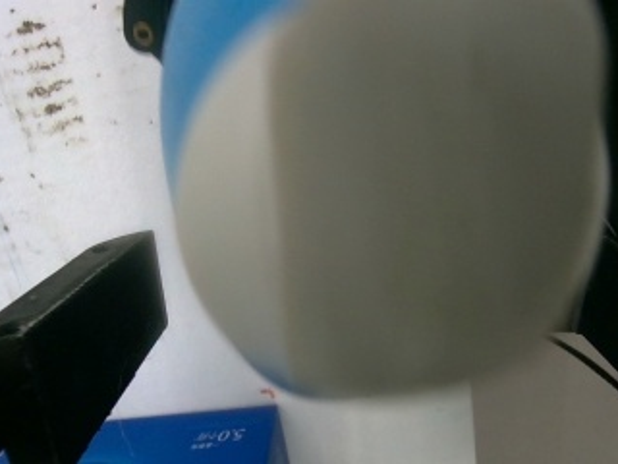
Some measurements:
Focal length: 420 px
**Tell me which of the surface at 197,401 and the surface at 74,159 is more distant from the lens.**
surface at 197,401

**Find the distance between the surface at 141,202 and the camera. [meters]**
0.274

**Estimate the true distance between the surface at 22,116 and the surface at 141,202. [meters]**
0.086

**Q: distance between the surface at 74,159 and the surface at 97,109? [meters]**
0.036

